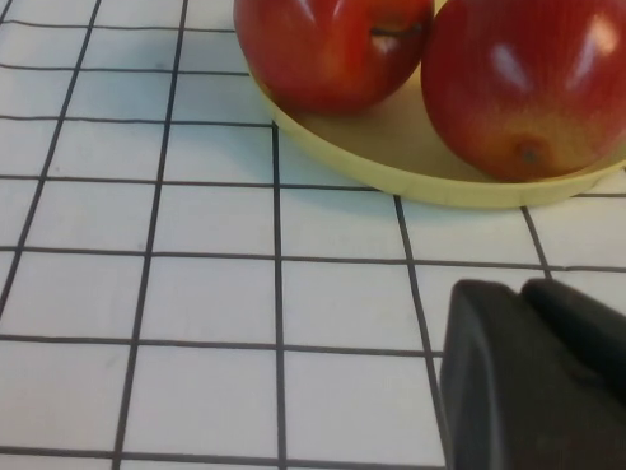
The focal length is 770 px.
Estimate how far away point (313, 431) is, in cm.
23.6
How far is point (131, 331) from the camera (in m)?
0.266
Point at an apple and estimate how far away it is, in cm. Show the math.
Location: (333, 4)
Opposite edges: (234, 12), (433, 12)
Apparent size = 433 - 234 = 199 px
Real size ≈ 8.0 cm
Distance = focal length * real size / apparent size = 770 * 8.0 / 199 = 31.0 cm
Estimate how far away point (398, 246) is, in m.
0.292
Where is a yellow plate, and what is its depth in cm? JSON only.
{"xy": [387, 148], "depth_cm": 33.3}
